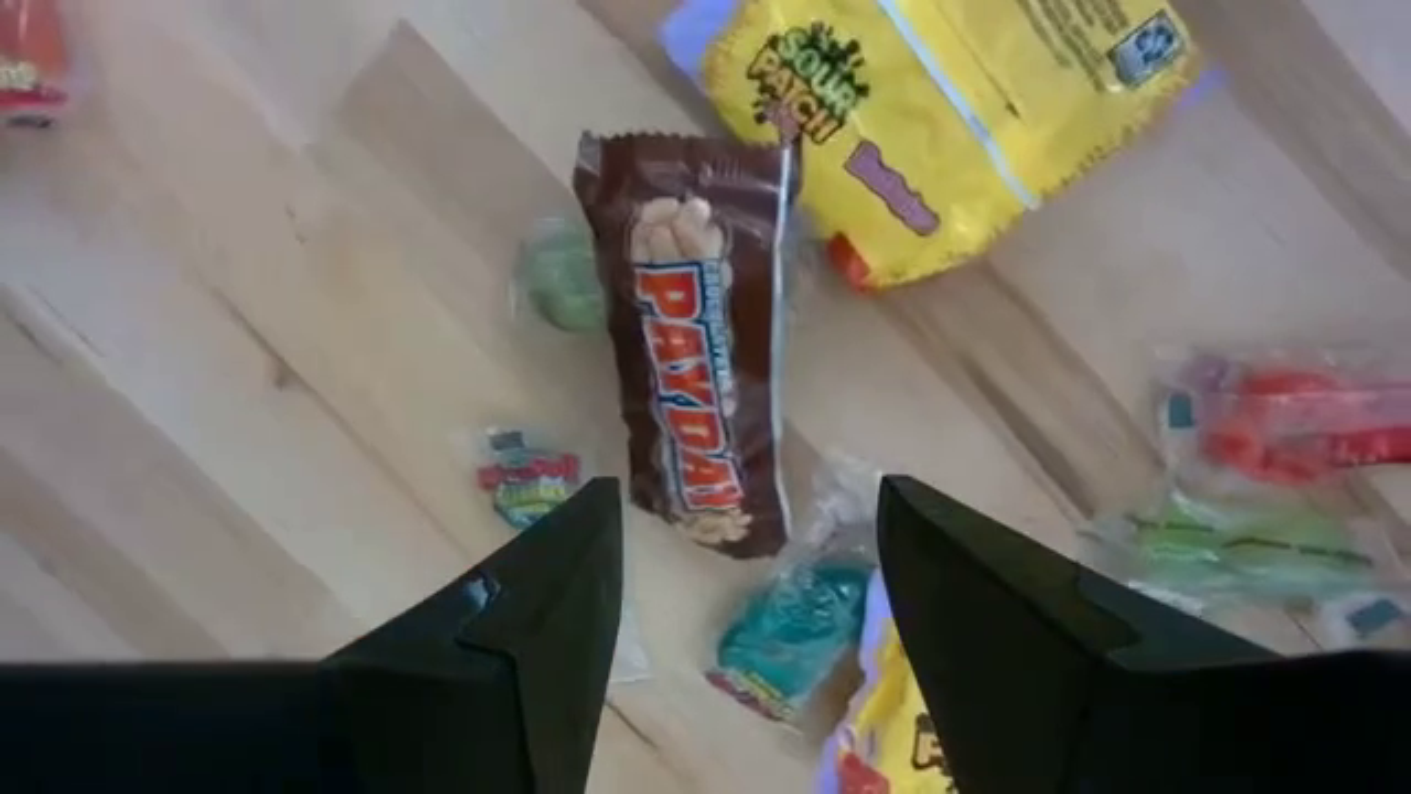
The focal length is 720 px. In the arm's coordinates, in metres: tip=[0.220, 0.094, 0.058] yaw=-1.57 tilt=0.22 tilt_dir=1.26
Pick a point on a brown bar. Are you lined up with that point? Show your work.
Brown bar: pixel (686, 342)
Going straight down, the gripper lands at: (806, 395)
Gap right in the picture ~ -0.021 m
Gap up in the picture ~ 0.019 m
Picture right, in the arm's axes = (cos(yaw), sin(yaw)) = (cos(-1.57), sin(-1.57)) = (0.001, -1.000)
Picture up, in the arm's axes = (-sin(yaw), cos(yaw)) = (1.000, 0.001)
Move = gap right * picture right + gap up * picture up = -0.021 * (0.001, -1.000) + 0.019 * (1.000, 0.001) = (0.019, 0.021) m
Goal = tip + move = (0.220, 0.094) + (0.019, 0.021) = (0.239, 0.115) m
Distance to move = sqrt(0.019**2 + 0.021**2) = 0.028 m
Lined up (within 0.02 m)? 0.028 >= 0.02, so no
